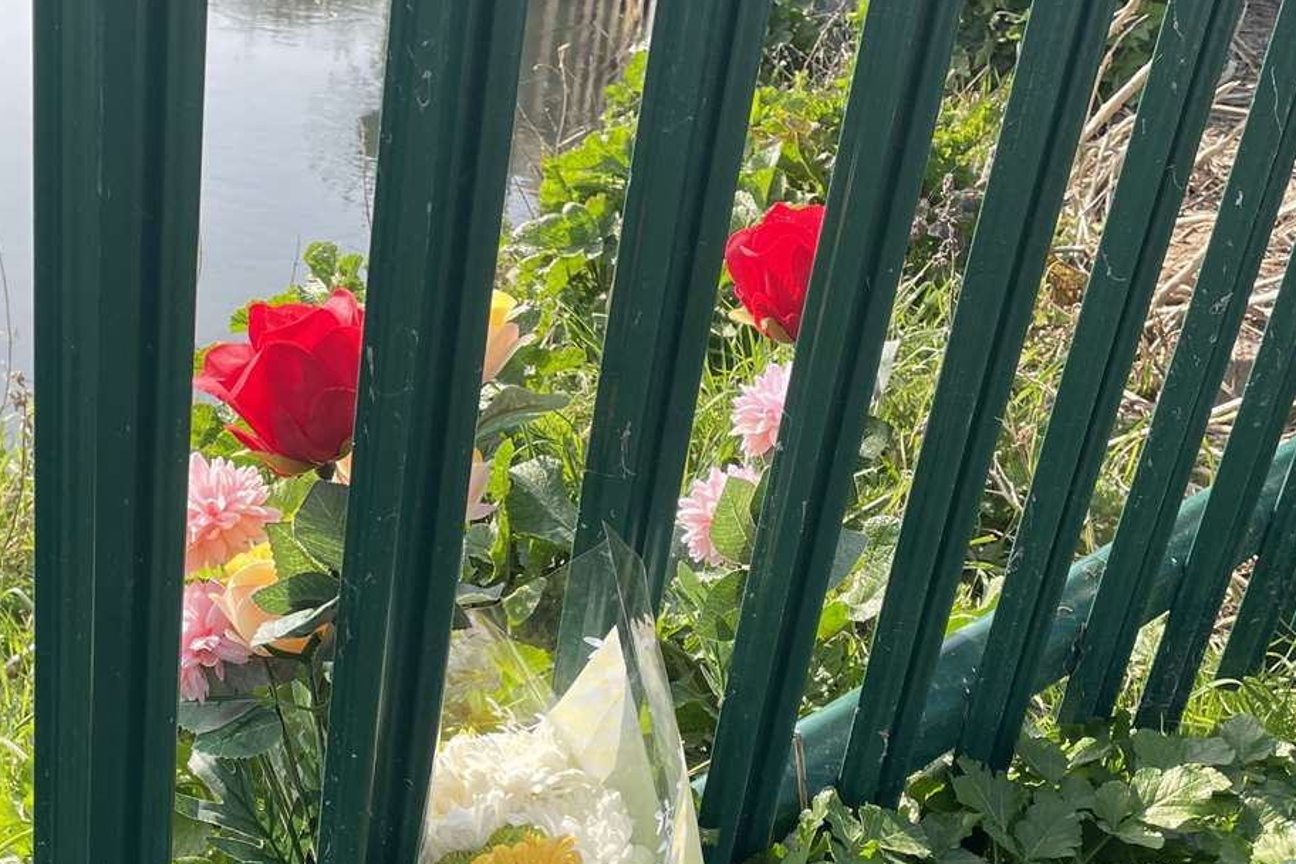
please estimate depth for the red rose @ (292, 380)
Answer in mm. 1308 millimeters.
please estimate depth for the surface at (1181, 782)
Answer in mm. 1753 millimeters.
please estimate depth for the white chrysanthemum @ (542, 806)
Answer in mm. 1350 millimeters.
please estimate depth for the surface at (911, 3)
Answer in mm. 1364 millimeters.
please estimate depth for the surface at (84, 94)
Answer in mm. 1012 millimeters.
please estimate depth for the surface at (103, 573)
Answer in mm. 1111 millimeters.
